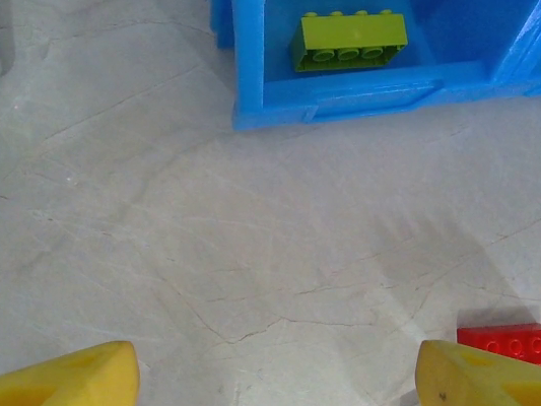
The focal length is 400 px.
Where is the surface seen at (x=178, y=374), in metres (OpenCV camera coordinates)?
(-0.054, 0.100, 0.229)

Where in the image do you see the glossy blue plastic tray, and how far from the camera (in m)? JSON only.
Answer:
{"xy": [360, 98], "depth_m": 0.216}

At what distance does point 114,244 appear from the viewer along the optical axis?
23.1cm

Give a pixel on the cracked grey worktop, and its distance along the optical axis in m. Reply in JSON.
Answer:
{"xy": [259, 221], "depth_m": 0.247}

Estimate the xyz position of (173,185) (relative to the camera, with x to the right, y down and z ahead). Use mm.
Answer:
(-58, -11, 240)

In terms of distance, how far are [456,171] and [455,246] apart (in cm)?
5.2

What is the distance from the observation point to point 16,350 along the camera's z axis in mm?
216

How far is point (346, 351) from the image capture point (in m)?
0.247

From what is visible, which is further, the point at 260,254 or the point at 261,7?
the point at 260,254

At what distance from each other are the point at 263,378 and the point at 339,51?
0.203 m

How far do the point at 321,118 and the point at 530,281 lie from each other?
190mm

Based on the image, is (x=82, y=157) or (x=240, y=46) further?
(x=82, y=157)

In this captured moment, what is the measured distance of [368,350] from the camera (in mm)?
250

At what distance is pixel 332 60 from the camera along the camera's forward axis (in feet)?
0.832

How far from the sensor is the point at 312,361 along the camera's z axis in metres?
0.243

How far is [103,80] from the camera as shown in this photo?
0.787 feet

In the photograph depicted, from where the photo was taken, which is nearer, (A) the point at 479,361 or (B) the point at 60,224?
(A) the point at 479,361

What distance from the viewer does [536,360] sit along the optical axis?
246mm

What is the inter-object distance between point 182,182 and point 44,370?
0.173 meters
